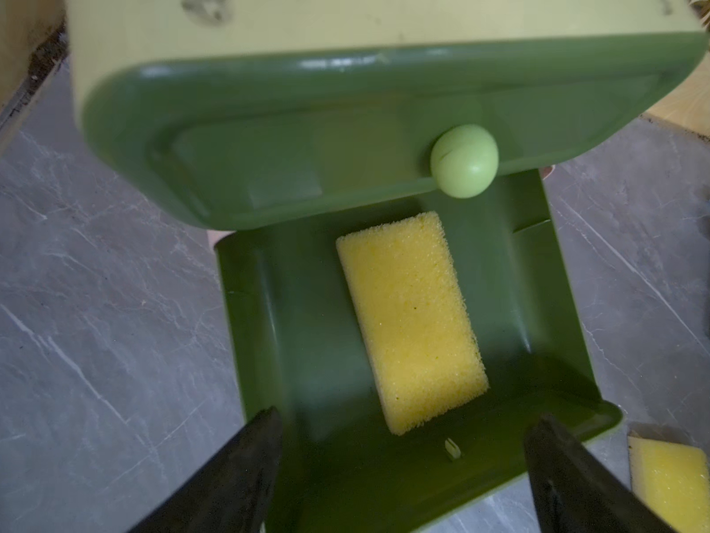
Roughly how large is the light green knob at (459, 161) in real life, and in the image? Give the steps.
Real size ≈ 2.3 cm
Endpoints: (430, 161), (498, 161)
Size in pixels = 498 - 430 = 68 px
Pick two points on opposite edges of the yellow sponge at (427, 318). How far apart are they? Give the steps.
Real size ≈ 6.7 cm
Endpoints: (363, 337), (465, 308)
Size in pixels = √((465 - 363)² + (337 - 308)²) = 106 px
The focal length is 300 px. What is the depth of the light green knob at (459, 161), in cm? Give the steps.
Depth = focal length × real size / size in pixels = 300 × 2.3 / 68 = 10.1 cm
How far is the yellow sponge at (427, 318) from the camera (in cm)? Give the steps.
Depth = focal length × real size / size in pixels = 300 × 6.7 / 106 = 19.0 cm
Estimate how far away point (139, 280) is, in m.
0.24
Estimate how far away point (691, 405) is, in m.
0.33
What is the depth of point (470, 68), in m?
0.08
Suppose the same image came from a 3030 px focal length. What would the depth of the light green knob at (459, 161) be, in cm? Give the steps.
Depth = focal length × real size / size in pixels = 3030 × 2.3 / 68 = 102.5 cm
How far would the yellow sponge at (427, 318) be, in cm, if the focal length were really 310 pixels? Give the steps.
Depth = focal length × real size / size in pixels = 310 × 6.7 / 106 = 19.6 cm
